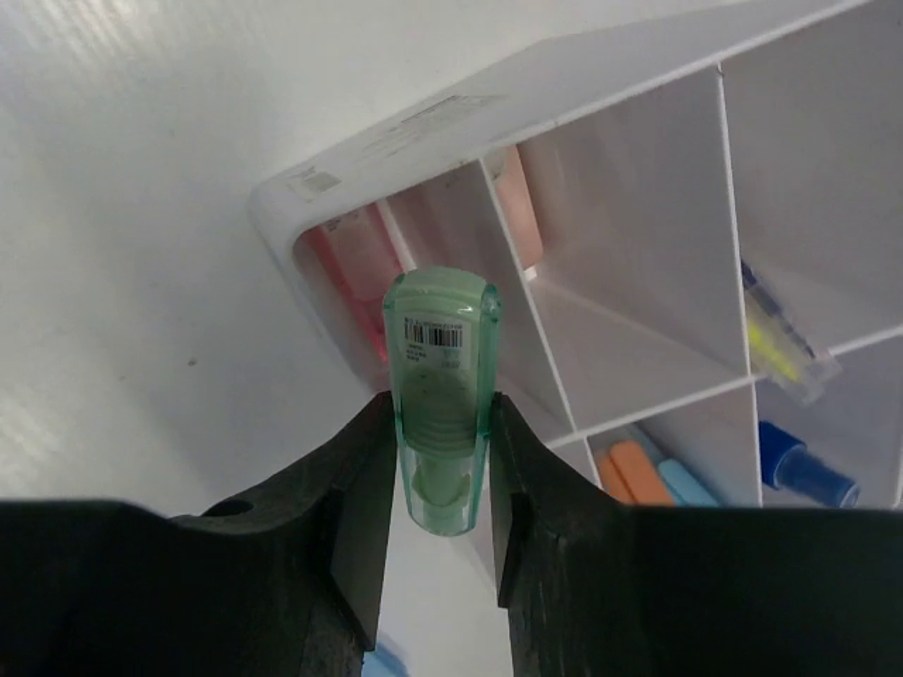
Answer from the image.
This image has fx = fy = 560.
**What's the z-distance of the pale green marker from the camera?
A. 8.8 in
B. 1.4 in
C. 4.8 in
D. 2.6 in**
C

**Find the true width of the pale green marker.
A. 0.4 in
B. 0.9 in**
B

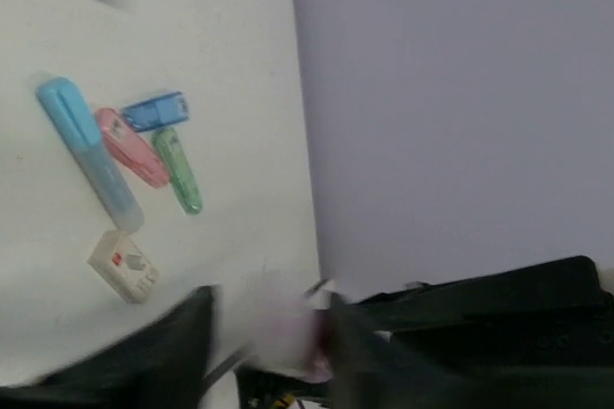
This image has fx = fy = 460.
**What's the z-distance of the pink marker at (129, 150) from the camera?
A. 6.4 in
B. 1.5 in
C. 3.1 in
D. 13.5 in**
D

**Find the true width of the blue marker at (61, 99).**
0.8 in

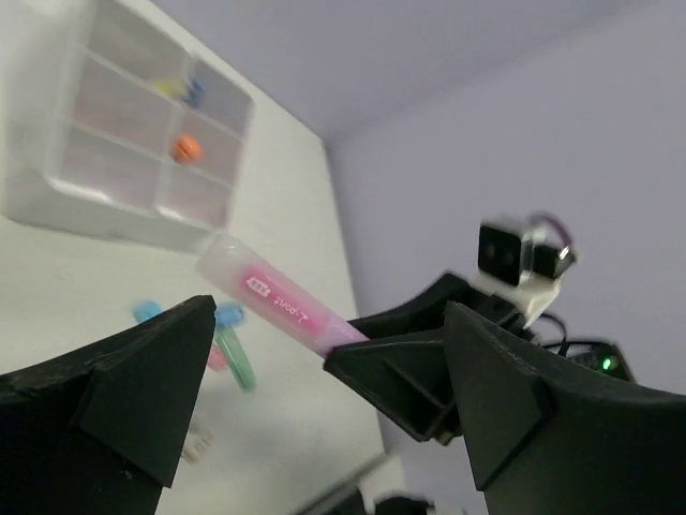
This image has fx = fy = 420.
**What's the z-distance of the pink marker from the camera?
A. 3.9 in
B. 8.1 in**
B

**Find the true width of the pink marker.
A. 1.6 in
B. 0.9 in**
B

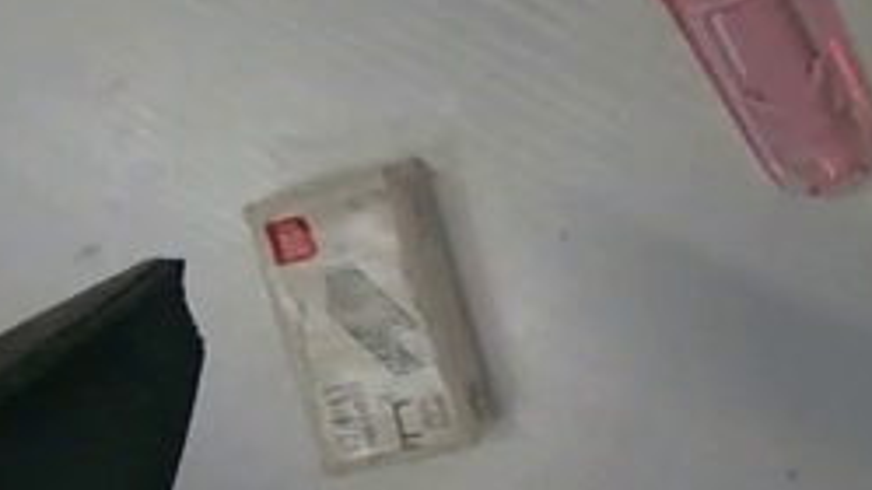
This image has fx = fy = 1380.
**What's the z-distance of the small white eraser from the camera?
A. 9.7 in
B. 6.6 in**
A

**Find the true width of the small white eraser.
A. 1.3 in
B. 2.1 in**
A

